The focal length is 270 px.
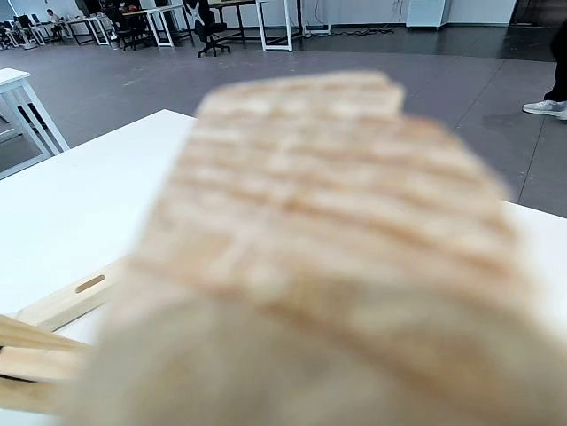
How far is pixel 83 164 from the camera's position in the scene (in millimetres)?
506

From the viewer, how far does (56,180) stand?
18.74 inches

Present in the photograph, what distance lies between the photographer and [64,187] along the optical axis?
0.455 meters

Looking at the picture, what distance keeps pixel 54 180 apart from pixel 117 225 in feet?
0.742

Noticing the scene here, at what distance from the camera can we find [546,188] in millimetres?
1220

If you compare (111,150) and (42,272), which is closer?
(42,272)

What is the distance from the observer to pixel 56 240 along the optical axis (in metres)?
0.359

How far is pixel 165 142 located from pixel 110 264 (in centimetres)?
30.5

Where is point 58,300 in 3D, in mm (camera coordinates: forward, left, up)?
(280, 233, -74)

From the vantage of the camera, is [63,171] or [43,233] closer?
[43,233]

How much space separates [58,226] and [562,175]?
189.5 cm

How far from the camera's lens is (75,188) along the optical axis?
449 mm

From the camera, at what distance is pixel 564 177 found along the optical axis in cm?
125.3

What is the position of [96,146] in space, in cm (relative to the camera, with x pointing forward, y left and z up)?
(55.5, 38.4, 17.0)

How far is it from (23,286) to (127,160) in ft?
0.887

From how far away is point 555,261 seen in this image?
0.833 feet

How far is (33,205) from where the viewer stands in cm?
42.8

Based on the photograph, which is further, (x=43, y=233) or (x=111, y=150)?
(x=111, y=150)

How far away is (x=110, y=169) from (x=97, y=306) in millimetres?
300

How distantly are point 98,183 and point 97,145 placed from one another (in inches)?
6.32

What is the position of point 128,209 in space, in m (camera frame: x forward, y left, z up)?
(0.388, 0.221, 0.028)
